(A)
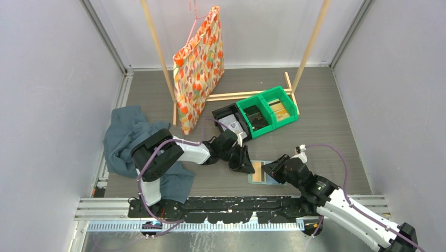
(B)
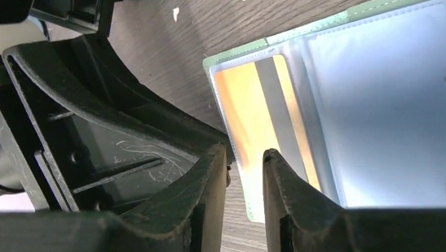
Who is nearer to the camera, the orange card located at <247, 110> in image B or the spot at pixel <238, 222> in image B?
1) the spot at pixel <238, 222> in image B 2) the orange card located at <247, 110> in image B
2
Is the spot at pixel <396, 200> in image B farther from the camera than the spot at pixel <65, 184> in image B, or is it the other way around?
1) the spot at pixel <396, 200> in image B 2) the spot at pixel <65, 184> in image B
2
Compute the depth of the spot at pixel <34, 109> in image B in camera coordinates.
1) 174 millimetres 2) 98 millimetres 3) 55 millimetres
1
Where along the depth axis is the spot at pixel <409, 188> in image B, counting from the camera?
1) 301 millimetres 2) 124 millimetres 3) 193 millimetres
2
